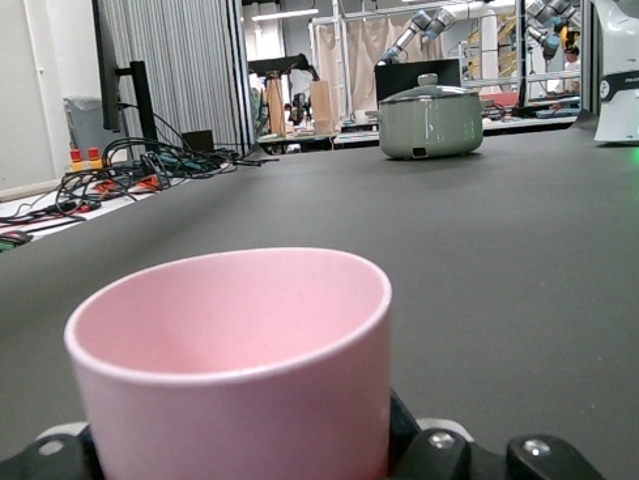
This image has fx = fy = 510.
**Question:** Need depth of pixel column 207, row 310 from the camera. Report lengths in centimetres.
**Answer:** 15.2

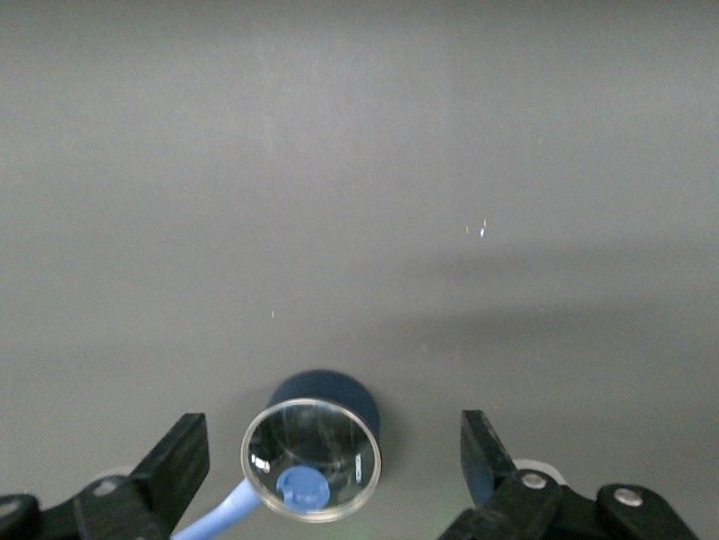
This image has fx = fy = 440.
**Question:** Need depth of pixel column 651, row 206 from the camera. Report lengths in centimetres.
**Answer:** 50.4

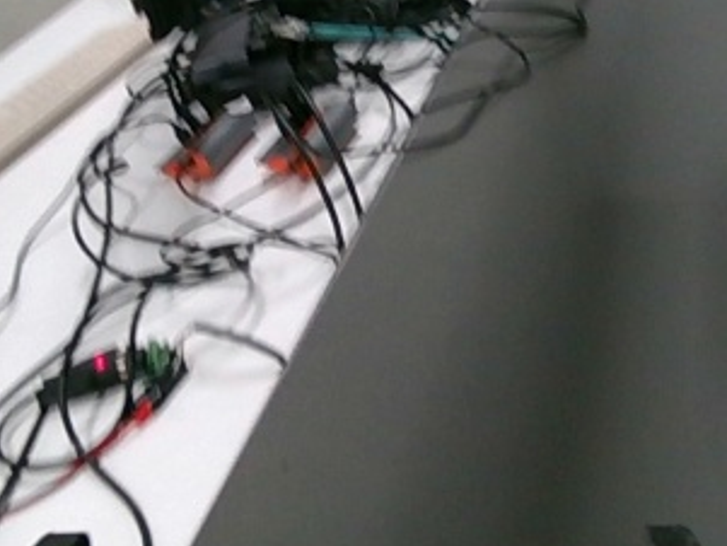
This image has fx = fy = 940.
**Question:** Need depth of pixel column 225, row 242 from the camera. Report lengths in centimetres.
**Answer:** 77.8

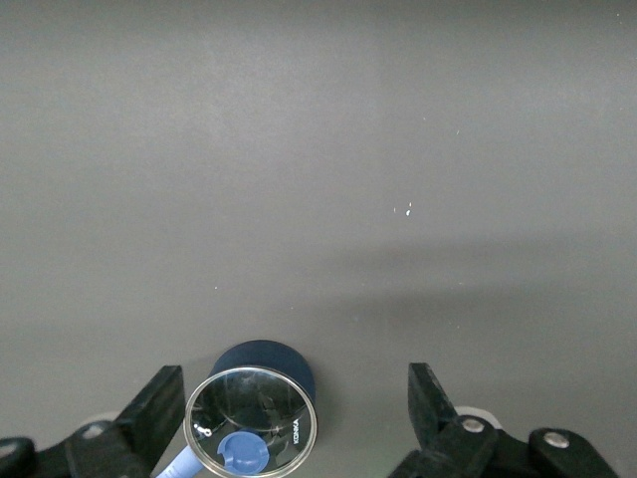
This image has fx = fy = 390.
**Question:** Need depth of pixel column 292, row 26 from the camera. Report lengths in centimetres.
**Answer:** 46.8

